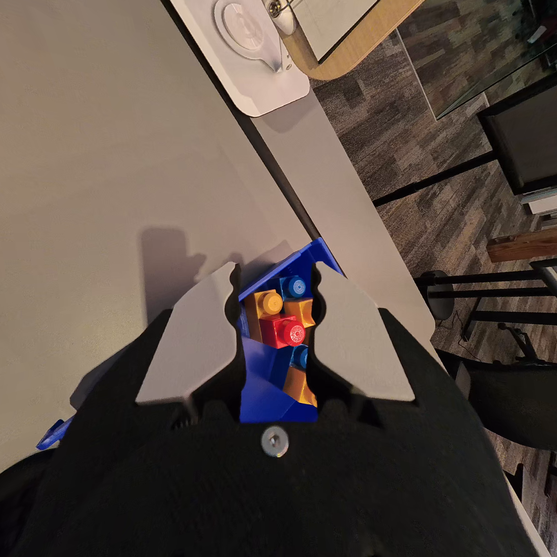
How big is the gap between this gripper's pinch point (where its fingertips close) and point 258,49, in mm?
403

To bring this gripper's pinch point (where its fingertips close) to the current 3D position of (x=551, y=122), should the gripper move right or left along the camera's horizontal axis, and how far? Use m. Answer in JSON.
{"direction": "right", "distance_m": 0.557}

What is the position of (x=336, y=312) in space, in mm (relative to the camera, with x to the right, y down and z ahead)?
(23, 13, 92)

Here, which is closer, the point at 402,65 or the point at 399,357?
the point at 399,357

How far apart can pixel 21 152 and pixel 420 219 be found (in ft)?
6.994

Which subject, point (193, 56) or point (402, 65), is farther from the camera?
point (402, 65)

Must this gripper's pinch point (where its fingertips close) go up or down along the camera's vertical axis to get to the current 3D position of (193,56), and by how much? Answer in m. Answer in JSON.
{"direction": "up", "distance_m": 0.293}

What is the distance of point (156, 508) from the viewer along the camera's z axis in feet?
0.135

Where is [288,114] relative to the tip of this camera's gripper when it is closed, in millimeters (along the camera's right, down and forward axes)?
(18, -264, 242)

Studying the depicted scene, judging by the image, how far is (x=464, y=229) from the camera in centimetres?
215.5

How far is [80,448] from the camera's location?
0.052m

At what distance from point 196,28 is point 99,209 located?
0.282m

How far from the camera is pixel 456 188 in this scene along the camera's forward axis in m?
2.163

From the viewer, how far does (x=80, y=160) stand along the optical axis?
0.249 metres

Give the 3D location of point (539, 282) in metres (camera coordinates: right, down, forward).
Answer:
(3.360, 0.047, 3.006)

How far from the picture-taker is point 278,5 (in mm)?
212

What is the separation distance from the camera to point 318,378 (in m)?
0.072

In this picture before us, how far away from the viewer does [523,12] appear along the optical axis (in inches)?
147.20

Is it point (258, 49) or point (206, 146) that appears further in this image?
point (258, 49)

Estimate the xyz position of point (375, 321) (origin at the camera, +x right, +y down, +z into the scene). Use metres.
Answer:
(0.036, 0.016, 0.087)

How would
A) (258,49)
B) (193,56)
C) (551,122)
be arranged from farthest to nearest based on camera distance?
(551,122)
(258,49)
(193,56)

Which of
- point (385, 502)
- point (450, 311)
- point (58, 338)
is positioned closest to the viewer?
point (385, 502)

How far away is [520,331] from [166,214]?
3432mm

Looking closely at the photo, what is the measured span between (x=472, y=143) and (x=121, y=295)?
11.117 feet

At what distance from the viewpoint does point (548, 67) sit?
372.0 centimetres

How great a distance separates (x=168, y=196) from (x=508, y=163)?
0.771 m

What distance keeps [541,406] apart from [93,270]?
1294 millimetres
